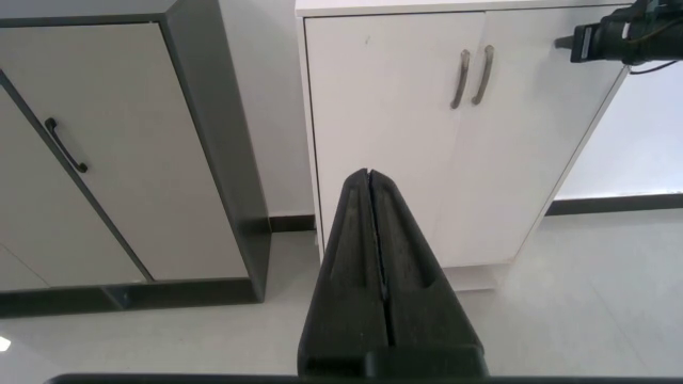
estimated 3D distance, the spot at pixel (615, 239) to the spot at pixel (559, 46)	99.9 cm
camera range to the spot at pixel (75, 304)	104.0 cm
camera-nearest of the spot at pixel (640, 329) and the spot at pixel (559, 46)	the spot at pixel (559, 46)
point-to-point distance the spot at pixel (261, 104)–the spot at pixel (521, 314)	95.4 cm
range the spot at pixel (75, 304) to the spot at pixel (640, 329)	165.5 cm
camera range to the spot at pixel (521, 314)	103.8 cm
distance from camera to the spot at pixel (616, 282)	110.5 cm
